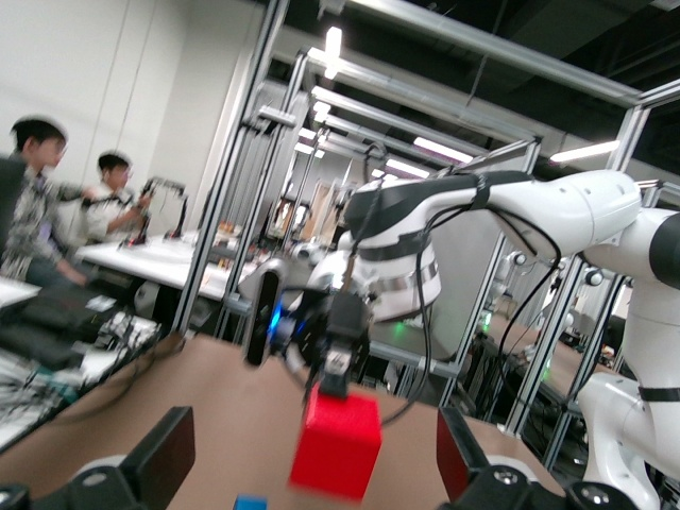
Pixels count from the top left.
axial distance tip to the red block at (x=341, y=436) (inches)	7.2
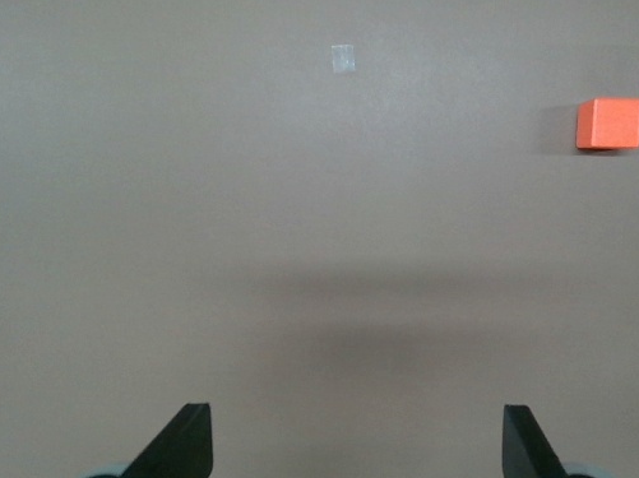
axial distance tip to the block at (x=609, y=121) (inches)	13.6
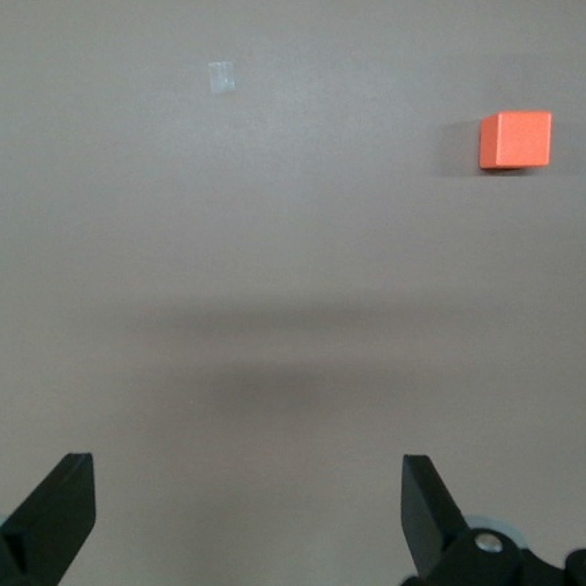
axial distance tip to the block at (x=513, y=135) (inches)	12.9
